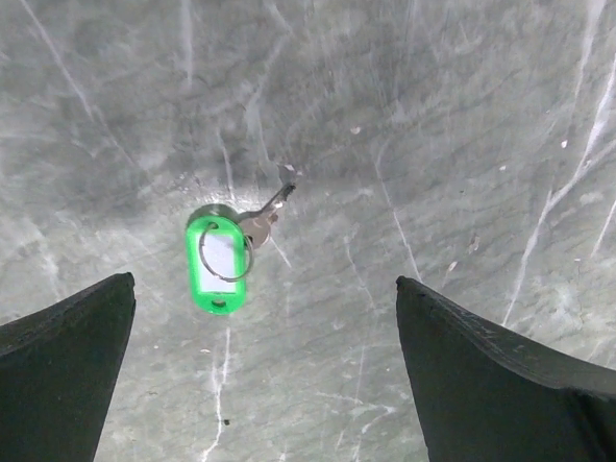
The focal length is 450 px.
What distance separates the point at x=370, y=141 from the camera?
Looks like 16.1 centimetres.
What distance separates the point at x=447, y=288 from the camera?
Looks like 20.0 centimetres.
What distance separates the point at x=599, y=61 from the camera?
Looks like 15.6 centimetres.
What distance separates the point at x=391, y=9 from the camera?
Looks like 14.0 centimetres.
